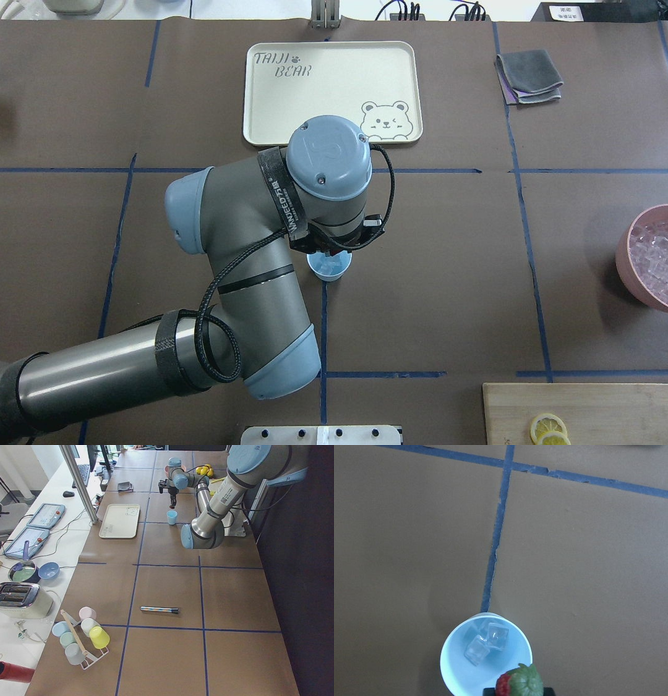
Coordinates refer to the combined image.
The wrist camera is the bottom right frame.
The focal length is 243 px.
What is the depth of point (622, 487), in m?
0.297
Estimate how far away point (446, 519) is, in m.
0.285
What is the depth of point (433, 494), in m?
0.284
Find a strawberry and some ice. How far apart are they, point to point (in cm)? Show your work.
Strawberry: pixel (517, 684), depth ≈ 14.7 cm
Ice: pixel (489, 638), depth ≈ 27.4 cm
Offset across the image ≈ 2.4 cm
Depth offset = 27.4 - 14.7 = 12.7 cm
Distance = √(offset across the image² + depth offset²) = √(2.4² + 12.7²) = 12.9 cm
